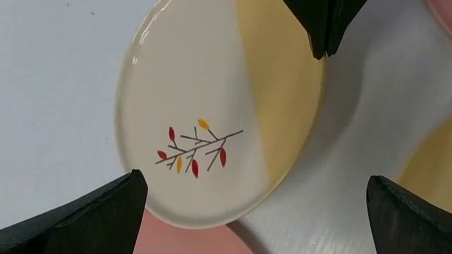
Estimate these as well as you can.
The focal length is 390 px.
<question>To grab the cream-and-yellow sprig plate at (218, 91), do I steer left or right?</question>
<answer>left</answer>
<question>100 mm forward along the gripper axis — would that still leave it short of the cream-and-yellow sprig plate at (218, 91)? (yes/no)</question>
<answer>yes</answer>
